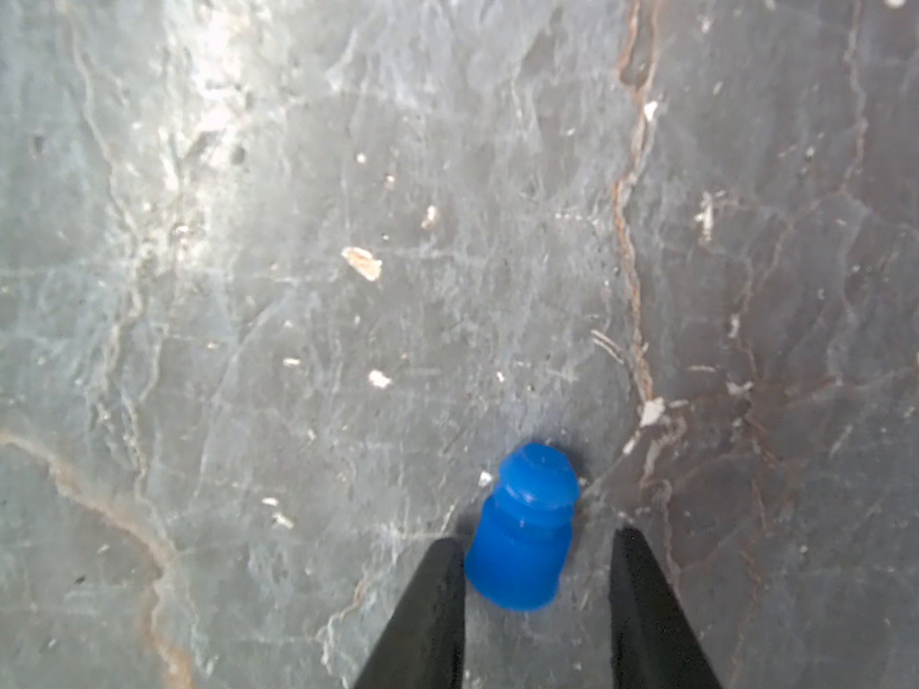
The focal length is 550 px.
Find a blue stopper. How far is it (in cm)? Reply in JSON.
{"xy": [517, 554], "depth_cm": 9.3}
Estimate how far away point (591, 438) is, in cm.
9.7
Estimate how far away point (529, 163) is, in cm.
8.4
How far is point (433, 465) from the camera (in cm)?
9.7
